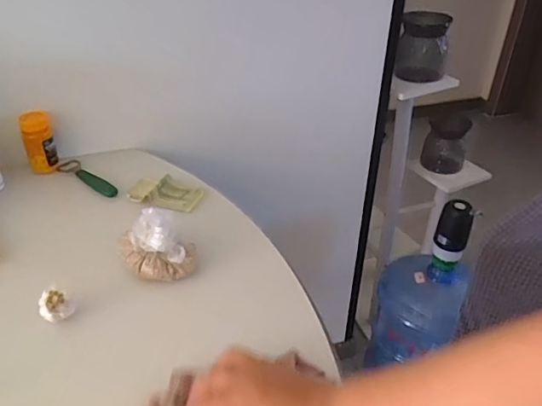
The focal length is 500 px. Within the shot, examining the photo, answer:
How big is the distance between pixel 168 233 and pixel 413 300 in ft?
2.249

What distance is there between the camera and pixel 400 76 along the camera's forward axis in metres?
1.050

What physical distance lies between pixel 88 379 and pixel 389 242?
0.966 meters

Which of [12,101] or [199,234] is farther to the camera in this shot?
[12,101]

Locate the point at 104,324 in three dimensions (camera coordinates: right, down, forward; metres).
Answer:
(-0.185, 0.135, 0.553)

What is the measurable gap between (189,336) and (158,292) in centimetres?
7.7

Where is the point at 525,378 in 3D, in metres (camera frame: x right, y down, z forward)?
(0.158, 0.109, 0.308)

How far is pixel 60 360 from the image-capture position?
529mm

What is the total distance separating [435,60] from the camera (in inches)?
39.59

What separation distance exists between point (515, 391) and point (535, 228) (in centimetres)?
46.0

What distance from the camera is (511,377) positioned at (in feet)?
1.027

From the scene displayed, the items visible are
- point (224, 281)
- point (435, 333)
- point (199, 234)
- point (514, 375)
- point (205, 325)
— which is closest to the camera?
point (514, 375)

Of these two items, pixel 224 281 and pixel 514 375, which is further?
pixel 224 281

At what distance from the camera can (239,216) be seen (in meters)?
0.700

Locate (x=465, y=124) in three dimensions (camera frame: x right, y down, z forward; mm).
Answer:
(431, -174, 1100)

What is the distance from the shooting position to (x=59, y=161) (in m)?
0.828

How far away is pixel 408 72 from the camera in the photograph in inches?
40.78

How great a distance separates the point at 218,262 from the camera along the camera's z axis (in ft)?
2.076

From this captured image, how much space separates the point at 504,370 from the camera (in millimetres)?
316

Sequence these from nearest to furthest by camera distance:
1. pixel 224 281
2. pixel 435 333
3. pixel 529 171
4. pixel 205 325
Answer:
pixel 205 325 → pixel 224 281 → pixel 435 333 → pixel 529 171

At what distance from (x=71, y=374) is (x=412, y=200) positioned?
93.1cm

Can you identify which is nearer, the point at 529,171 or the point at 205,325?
the point at 205,325

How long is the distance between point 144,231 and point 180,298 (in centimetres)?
9.1
